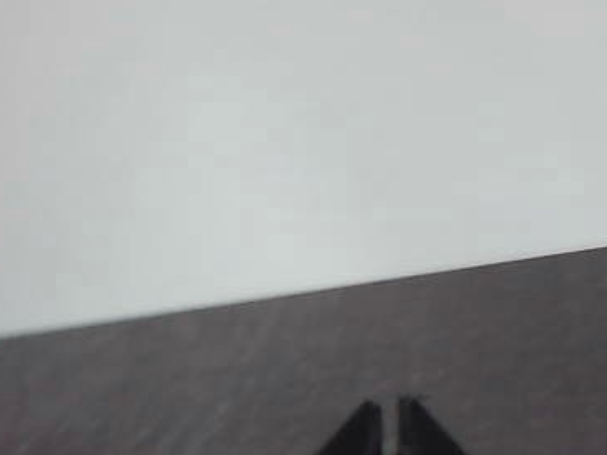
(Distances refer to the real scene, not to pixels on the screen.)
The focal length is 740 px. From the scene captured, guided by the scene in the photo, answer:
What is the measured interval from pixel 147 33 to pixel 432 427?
686mm

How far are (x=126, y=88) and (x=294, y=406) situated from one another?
361mm

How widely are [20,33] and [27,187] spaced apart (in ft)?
0.527

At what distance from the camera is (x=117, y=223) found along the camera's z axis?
829mm

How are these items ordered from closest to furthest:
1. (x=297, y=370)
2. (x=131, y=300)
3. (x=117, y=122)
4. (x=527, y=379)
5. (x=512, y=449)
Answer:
1. (x=512, y=449)
2. (x=527, y=379)
3. (x=297, y=370)
4. (x=117, y=122)
5. (x=131, y=300)

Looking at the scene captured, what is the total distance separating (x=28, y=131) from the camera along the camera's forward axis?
0.806m

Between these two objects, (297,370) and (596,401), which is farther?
(297,370)

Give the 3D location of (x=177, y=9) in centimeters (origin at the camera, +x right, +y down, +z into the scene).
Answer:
(-11.7, -20.4, 72.4)

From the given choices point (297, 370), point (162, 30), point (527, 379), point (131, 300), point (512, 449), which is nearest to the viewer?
point (512, 449)

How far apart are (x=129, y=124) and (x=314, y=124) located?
189 millimetres

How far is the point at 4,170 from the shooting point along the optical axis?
2.721 feet

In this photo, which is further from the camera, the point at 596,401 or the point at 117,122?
the point at 117,122

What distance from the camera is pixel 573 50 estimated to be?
663 millimetres

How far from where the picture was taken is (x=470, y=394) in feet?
1.855

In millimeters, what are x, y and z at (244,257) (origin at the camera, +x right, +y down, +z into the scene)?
(-63, 33, 816)

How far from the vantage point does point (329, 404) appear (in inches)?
23.85

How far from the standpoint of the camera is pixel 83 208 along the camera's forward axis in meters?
0.830

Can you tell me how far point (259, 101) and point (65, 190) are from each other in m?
0.238

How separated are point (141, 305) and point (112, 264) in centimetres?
5.6

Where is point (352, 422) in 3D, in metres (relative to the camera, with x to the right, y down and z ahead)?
(0.008, 0.030, 0.115)

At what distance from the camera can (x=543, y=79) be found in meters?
0.679

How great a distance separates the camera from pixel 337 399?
607mm

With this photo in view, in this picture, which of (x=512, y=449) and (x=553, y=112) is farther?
(x=553, y=112)
